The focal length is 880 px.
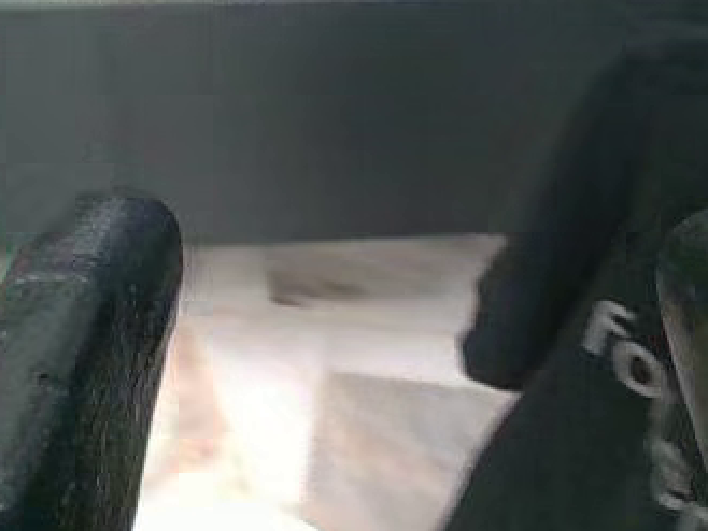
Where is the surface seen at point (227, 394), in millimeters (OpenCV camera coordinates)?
(-153, 155, 1089)

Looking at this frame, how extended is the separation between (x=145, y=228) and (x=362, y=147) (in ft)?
2.600

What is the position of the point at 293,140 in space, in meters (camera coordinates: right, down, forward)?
(-0.058, -0.123, 0.857)

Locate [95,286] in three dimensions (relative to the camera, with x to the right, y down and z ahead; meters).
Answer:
(-0.022, 0.002, 0.075)

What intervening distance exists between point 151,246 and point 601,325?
32.3 cm

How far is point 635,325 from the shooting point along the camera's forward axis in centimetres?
36.5

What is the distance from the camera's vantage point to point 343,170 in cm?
89.4

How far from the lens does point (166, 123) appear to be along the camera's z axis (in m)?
0.825

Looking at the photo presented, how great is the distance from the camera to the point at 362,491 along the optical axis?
101.4 cm

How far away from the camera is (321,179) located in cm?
90.0

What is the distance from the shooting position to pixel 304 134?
0.854m

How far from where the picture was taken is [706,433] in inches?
3.67

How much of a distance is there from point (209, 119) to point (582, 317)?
517mm

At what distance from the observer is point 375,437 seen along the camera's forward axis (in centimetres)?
106.0

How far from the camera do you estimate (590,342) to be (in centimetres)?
39.6
